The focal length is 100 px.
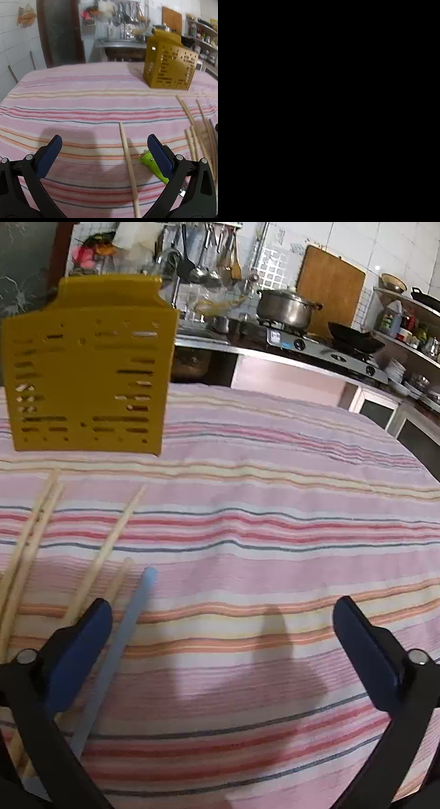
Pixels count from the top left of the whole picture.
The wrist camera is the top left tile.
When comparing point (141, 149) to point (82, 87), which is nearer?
point (141, 149)

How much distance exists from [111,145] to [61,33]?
5.286ft

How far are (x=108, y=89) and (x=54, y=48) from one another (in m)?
1.534

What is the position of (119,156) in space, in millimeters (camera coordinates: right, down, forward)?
(15, 67, 134)

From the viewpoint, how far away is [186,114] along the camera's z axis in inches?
7.37

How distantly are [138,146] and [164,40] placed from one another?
0.299 m

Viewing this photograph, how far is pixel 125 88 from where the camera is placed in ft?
0.822

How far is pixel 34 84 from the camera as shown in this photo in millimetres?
277

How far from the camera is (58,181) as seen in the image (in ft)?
0.332

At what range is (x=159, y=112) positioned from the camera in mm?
193

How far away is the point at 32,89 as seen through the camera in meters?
0.253

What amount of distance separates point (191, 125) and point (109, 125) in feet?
0.573

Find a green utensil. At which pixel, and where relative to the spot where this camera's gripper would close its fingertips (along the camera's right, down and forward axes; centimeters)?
(153,165), offset (6.5, 4.2, -1.8)

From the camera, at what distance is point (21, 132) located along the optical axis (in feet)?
0.482

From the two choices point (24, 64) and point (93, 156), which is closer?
point (93, 156)

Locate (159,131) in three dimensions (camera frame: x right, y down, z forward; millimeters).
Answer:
(88, 39, 162)

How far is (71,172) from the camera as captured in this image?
113mm

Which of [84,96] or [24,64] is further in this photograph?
[24,64]
